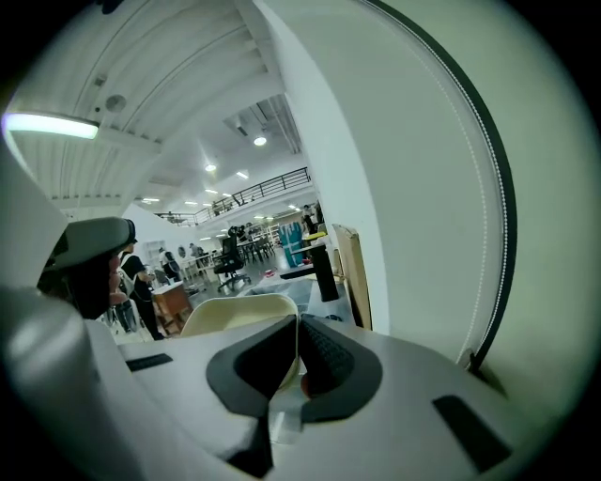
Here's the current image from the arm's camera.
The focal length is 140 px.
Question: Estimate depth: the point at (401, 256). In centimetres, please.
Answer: Maybe 13.6 cm.

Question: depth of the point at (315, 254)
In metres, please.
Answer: Estimated at 0.401 m.

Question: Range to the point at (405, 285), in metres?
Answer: Around 0.141 m.

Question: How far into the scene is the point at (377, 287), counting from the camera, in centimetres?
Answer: 19.2 cm, roughly.

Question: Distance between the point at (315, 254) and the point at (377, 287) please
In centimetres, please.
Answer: It's about 22.3 cm.

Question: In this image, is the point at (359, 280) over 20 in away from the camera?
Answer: No

